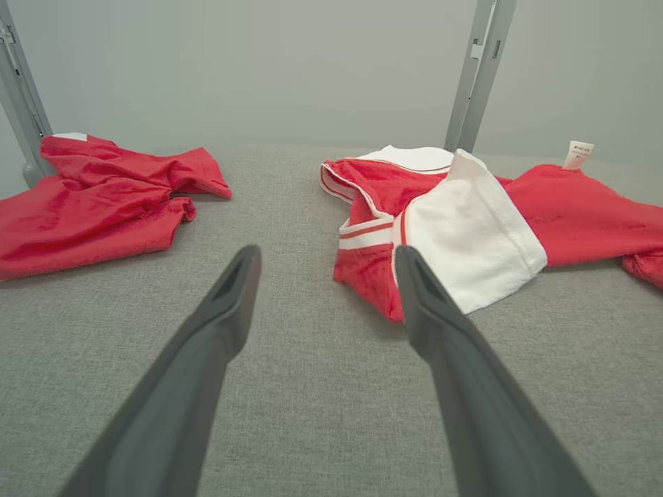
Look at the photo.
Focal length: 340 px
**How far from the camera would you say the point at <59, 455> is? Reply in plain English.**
Maybe 17.1cm.

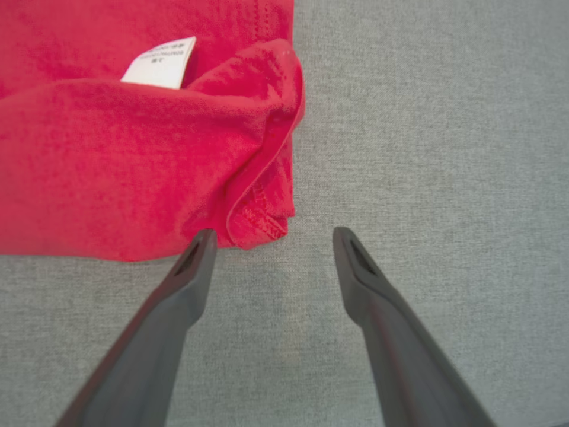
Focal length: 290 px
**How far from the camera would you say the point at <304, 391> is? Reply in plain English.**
Maybe 14.7cm.

